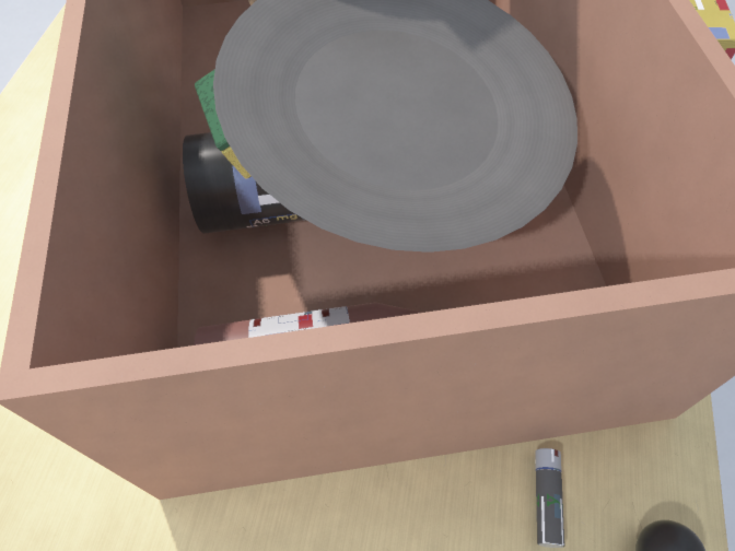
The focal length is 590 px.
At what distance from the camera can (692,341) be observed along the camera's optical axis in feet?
1.044

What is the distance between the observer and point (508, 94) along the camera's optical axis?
0.458 metres

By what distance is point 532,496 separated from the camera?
17.15 inches

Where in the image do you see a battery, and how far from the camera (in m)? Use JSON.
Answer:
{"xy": [549, 499], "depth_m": 0.418}

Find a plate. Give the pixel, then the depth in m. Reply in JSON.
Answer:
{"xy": [397, 117], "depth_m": 0.436}

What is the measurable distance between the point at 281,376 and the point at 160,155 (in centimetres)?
33.1

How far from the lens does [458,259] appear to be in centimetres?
53.9

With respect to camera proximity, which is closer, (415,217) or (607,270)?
(415,217)

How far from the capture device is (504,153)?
432 mm

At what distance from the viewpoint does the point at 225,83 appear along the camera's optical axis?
408 mm

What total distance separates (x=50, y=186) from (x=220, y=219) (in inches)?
7.98

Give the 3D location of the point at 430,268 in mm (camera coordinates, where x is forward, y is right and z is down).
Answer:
(535, 57, -6)

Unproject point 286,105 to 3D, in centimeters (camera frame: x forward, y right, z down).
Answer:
(42.2, -5.8, -12.1)

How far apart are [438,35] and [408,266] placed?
0.640ft

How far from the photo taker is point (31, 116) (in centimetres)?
64.6

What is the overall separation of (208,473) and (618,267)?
360 mm

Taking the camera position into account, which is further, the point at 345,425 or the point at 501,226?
the point at 501,226

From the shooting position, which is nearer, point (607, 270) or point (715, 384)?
point (715, 384)

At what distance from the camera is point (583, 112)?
520mm
